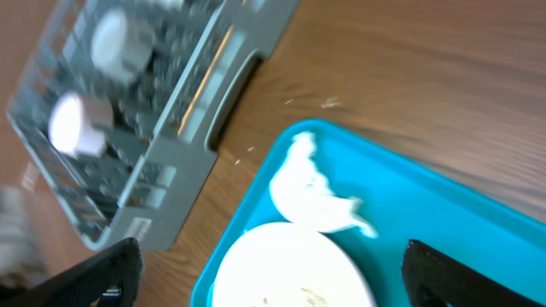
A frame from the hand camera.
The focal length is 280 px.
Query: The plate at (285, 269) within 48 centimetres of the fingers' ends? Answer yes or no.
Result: yes
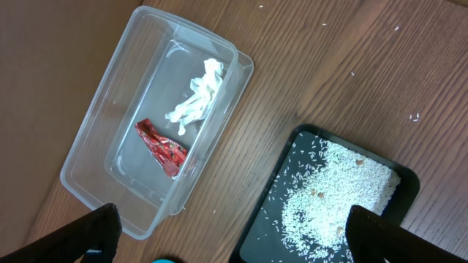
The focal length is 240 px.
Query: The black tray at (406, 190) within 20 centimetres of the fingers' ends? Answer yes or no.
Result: no
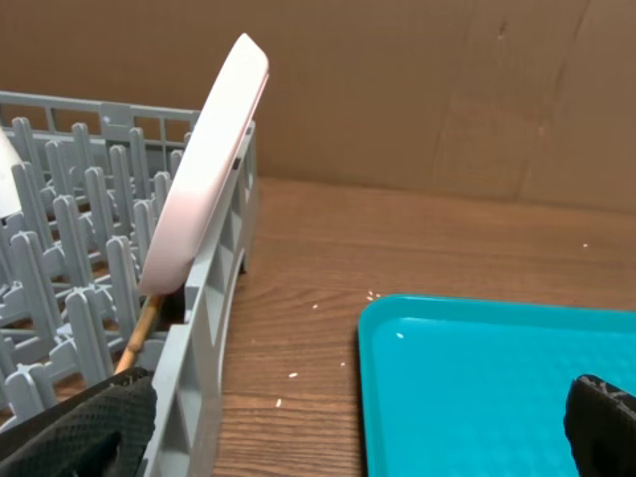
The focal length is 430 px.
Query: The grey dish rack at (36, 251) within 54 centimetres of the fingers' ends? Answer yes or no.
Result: yes
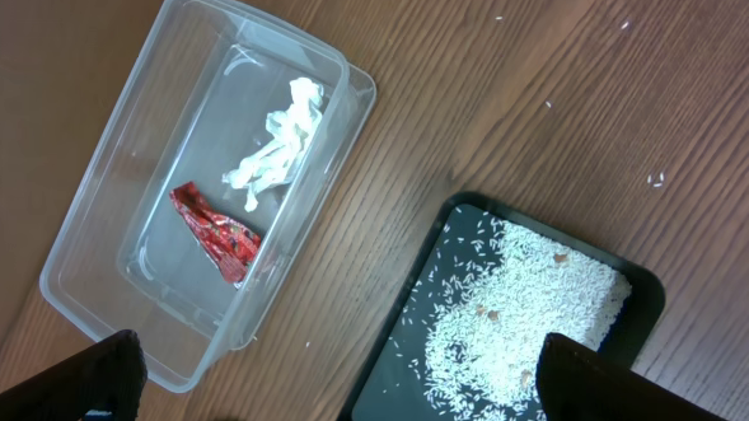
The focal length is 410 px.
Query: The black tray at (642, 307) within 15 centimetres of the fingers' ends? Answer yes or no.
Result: no
